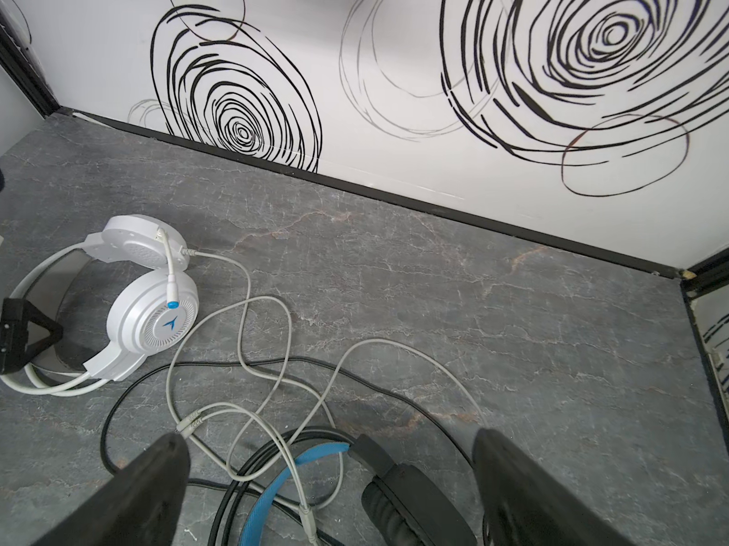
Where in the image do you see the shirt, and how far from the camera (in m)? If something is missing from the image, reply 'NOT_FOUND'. NOT_FOUND
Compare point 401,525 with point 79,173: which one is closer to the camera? point 401,525
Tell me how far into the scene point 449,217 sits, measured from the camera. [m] approx. 0.532 m
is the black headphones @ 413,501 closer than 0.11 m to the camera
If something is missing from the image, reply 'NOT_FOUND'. no
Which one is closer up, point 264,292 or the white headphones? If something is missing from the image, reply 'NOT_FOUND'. the white headphones
